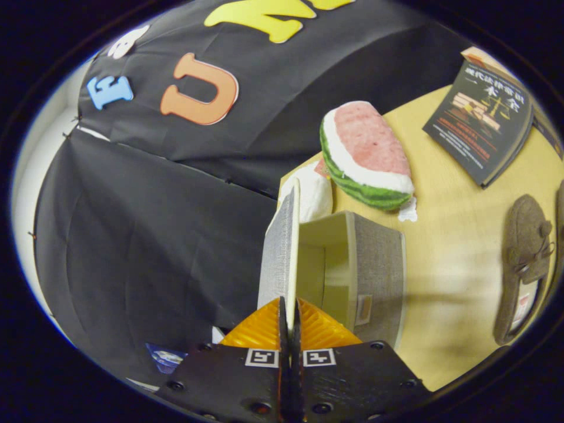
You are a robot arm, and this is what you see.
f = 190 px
Between the point at (211, 201) and the point at (331, 203), the object deeper in the scene is the point at (211, 201).
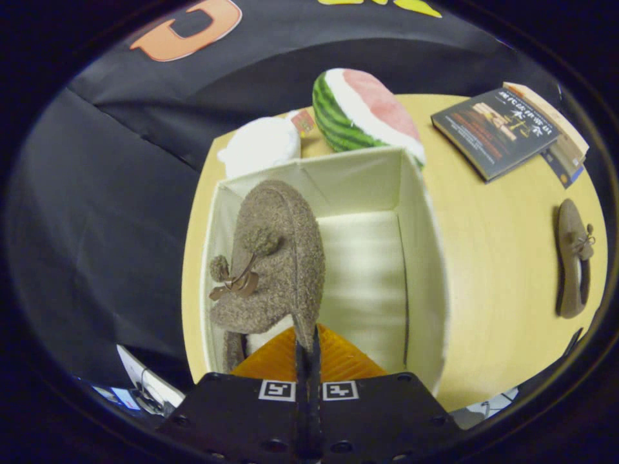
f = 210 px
Between the point at (172, 319) and the point at (270, 142), the object deeper in the scene is the point at (172, 319).
